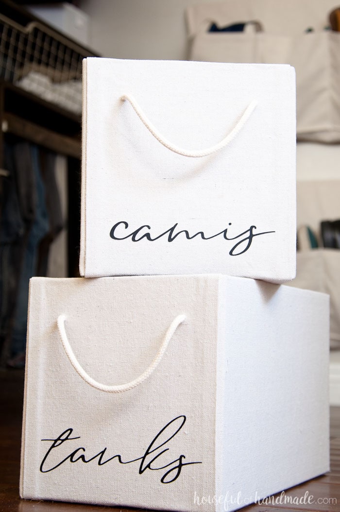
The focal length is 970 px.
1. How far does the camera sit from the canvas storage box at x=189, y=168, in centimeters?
Roughly 98.0 centimeters from the viewpoint.
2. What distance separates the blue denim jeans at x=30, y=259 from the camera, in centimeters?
About 210.0 centimeters from the camera.
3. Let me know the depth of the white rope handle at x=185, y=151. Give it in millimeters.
Depth: 963 millimeters.
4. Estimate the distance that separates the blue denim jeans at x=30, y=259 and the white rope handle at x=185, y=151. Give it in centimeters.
roughly 118.6 centimeters
